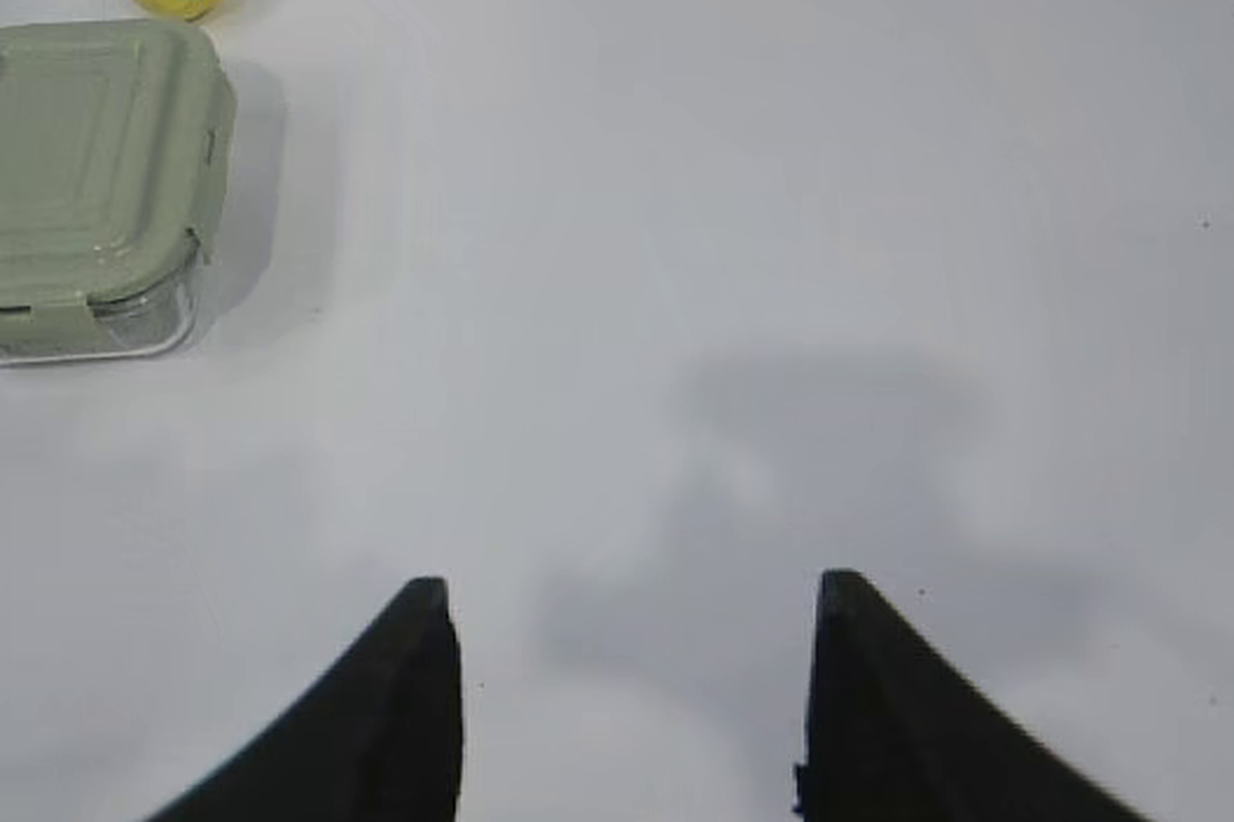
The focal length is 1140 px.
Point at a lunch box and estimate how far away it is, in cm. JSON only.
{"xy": [57, 185], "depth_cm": 37.3}
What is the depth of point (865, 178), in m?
0.475
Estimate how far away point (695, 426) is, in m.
0.404
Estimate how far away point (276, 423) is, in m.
0.400
